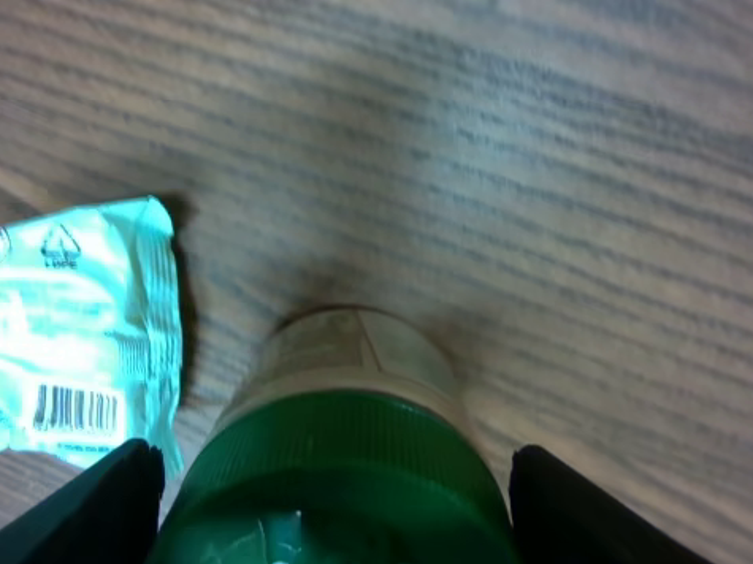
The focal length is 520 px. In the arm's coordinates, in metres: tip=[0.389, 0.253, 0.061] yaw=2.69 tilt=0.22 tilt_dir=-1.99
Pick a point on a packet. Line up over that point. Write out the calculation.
Packet: at (15, 333)
Where the gripper would land: (346, 469)
Offset right in the picture ~ -0.089 m
Offset up in the picture ~ 0.011 m
Picture right, in the arm's axes = (cos(yaw), sin(yaw)) = (cos(2.69), sin(2.69)) = (-0.900, 0.436)
Picture up, in the arm's axes = (-sin(yaw), cos(yaw)) = (-0.436, -0.900)
Move = offset right * picture right + offset up * picture up = -0.089 * (-0.900, 0.436) + 0.011 * (-0.436, -0.900) = (0.075, -0.049) m
New position = tip + move = (0.389, 0.253) + (0.075, -0.049) = (0.464, 0.204) m
Length of the move = sqrt(0.075**2 + (-0.049)**2) = 0.090 m
Lined up before the move (within 0.02 m)? 0.090 >= 0.02, so no
